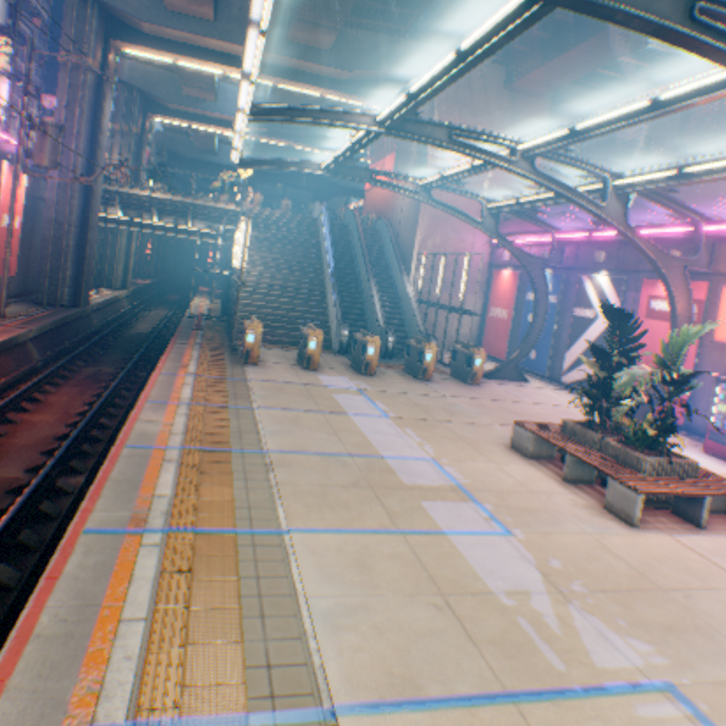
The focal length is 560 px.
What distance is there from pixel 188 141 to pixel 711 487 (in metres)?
59.7

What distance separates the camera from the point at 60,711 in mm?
4307

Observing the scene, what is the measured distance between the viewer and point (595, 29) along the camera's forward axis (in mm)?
20796

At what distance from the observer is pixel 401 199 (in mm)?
31150

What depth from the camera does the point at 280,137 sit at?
40604 mm

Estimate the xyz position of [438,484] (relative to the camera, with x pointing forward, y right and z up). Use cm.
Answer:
(981, 131, -202)

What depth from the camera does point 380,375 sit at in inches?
774

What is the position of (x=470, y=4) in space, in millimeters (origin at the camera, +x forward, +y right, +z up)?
(24194, 4922, 16421)

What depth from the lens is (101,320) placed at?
30032 mm

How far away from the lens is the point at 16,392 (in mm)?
14781

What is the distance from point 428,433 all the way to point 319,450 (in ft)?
10.7

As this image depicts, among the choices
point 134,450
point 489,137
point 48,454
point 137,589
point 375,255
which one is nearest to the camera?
point 137,589

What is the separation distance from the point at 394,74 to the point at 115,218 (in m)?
17.9

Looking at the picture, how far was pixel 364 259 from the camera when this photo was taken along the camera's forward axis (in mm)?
28281

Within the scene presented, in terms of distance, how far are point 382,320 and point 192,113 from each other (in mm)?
24535

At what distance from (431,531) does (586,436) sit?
501 centimetres

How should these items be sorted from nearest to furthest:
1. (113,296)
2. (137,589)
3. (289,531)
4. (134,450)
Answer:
1. (137,589)
2. (289,531)
3. (134,450)
4. (113,296)

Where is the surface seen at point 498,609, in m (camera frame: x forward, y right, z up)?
(6.29, 1.47, -2.61)

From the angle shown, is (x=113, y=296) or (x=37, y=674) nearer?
(x=37, y=674)

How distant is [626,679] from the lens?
5.43 m

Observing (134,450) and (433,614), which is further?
(134,450)

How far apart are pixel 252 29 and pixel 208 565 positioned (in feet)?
22.5

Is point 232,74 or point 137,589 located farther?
point 232,74
